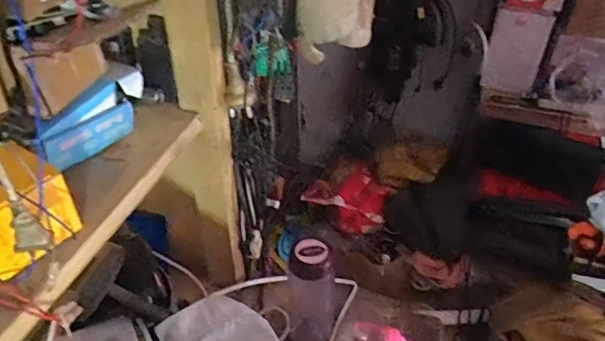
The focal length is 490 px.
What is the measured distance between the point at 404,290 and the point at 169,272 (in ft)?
4.159

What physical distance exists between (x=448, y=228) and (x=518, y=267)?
268 millimetres

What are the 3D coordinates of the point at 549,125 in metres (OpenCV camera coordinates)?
(0.834, -0.152, 1.667)

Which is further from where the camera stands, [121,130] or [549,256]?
[549,256]

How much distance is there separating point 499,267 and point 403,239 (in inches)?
13.70

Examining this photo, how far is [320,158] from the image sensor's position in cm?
254.3

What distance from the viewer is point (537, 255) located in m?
1.753

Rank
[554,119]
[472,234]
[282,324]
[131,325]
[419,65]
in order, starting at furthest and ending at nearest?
[419,65]
[472,234]
[554,119]
[282,324]
[131,325]

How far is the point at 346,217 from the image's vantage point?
1702 millimetres

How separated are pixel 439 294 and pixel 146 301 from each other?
1.386 m

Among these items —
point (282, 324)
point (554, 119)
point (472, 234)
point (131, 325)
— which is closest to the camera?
point (131, 325)

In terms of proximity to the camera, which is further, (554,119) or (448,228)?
(448,228)

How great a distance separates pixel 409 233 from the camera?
1813mm

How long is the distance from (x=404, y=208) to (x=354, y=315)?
106.6cm

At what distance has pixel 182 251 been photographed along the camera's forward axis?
0.838 meters

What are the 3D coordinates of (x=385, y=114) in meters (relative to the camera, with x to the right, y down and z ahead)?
(0.377, -0.253, 2.239)

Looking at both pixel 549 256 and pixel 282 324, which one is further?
pixel 549 256

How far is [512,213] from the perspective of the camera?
179.2cm

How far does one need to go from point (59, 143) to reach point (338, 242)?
1650mm

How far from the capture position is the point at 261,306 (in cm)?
82.7

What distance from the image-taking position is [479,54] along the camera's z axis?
2.109 meters

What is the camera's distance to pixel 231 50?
591 millimetres

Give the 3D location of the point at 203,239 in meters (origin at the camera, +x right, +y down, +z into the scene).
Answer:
(-0.166, 0.116, 0.832)
